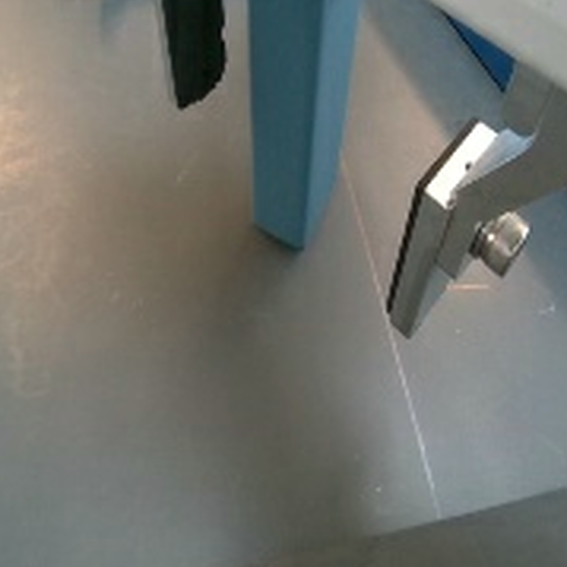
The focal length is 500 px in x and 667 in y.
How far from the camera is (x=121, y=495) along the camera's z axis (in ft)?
0.544

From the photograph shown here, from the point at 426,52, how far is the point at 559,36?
0.225m

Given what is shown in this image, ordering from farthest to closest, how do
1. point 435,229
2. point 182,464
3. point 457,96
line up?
point 457,96
point 182,464
point 435,229

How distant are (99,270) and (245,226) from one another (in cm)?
6.3

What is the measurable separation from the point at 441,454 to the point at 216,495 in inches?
3.12

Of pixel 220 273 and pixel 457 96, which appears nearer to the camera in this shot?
pixel 220 273

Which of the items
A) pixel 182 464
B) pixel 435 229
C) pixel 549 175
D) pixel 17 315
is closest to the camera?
pixel 549 175

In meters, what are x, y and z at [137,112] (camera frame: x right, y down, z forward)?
(-0.073, -0.064, 0.243)

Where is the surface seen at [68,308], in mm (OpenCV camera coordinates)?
(-86, 8, 196)

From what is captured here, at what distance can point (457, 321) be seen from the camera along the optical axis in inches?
7.84

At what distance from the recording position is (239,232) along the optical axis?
0.702ft

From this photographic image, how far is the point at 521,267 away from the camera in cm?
21.1

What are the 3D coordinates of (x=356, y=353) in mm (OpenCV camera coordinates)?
(28, 20, 192)

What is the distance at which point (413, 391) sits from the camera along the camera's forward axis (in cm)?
18.6

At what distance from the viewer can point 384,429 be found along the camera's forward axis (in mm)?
179

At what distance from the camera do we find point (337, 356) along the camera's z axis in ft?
0.626

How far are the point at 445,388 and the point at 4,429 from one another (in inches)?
6.35

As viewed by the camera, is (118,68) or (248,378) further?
(118,68)

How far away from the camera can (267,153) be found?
0.185 meters

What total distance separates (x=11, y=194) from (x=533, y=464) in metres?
0.230

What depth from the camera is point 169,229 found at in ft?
0.701

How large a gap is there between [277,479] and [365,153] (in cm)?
12.4

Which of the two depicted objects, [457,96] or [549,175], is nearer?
[549,175]
